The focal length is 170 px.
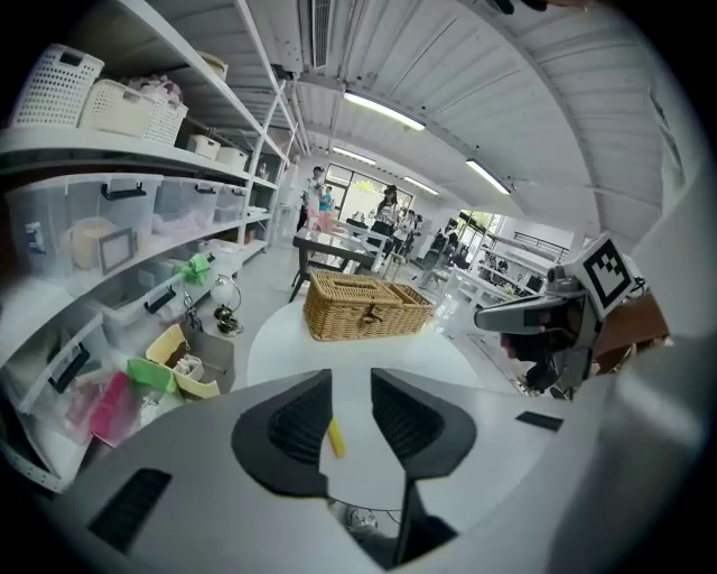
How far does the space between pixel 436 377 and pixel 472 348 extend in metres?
2.13

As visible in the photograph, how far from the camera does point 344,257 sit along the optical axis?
1.19 m

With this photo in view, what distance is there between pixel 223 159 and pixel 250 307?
116.1 centimetres

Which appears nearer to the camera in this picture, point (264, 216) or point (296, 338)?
point (296, 338)

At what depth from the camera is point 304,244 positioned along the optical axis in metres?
1.10

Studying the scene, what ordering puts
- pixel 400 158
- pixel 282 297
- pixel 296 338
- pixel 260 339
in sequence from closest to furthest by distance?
pixel 260 339, pixel 296 338, pixel 282 297, pixel 400 158

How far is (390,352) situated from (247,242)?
7.743ft

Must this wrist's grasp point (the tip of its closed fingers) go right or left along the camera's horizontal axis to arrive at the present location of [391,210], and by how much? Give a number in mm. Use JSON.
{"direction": "right", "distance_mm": 589}

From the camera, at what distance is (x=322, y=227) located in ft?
9.53

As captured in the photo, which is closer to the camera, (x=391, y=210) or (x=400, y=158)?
(x=391, y=210)

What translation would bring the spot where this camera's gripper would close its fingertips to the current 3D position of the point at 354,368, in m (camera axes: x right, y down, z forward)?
(-0.009, 0.083, 0.165)

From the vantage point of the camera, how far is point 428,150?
2.88 metres

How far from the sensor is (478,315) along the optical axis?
7.19 inches

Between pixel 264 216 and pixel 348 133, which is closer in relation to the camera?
pixel 264 216

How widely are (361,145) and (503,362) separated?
5196mm

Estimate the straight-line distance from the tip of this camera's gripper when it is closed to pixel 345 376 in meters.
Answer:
0.17

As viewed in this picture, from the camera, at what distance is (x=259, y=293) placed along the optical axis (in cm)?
149.8

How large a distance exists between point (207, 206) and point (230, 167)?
1.170 feet

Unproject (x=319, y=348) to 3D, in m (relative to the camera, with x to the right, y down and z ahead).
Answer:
(-0.064, 0.107, 0.292)

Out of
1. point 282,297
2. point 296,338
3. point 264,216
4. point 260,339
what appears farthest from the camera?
point 264,216

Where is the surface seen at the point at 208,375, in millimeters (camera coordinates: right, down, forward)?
(-748, 442, 652)

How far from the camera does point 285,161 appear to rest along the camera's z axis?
2004mm

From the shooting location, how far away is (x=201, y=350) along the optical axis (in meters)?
0.66

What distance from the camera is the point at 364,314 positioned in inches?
12.48

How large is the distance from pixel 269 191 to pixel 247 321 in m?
1.96

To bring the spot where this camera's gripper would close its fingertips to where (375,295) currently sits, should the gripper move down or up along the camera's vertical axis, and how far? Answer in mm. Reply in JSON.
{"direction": "up", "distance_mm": 40}

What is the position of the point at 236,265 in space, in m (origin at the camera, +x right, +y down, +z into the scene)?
(-1.015, -0.203, 1.281)
